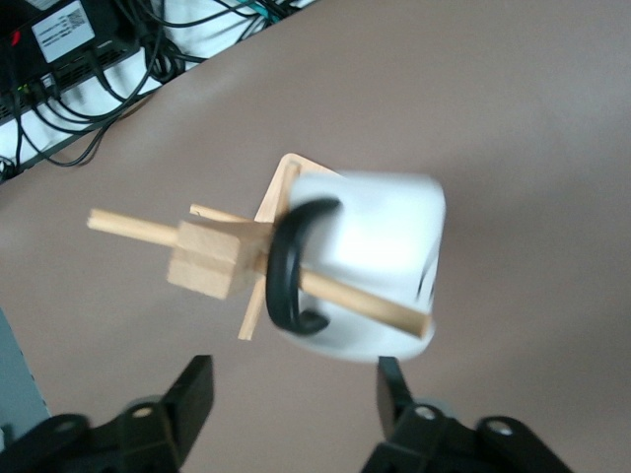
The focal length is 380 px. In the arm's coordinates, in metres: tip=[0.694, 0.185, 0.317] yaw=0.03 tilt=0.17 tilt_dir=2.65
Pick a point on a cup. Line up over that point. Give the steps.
Cup: pixel (369, 267)
Spot straight below the gripper: (348, 288)
Offset right in the picture ≈ 0.032 m
Offset up in the picture ≈ 0.049 m
Picture right, in the arm's axes = (cos(yaw), sin(yaw)) = (cos(0.03), sin(0.03)) = (1.000, 0.030)
Picture up, in the arm's axes = (-sin(yaw), cos(yaw)) = (-0.030, 1.000)
Move = offset right * picture right + offset up * picture up = 0.032 * (1.000, 0.030) + 0.049 * (-0.030, 1.000) = (0.031, 0.050) m
Goal = tip + move = (0.694, 0.185) + (0.031, 0.050) = (0.725, 0.235) m
Length of the move = sqrt(0.031^2 + 0.050^2) = 0.059 m
Lined up already (within 0.02 m)? 0.059 >= 0.02, so no
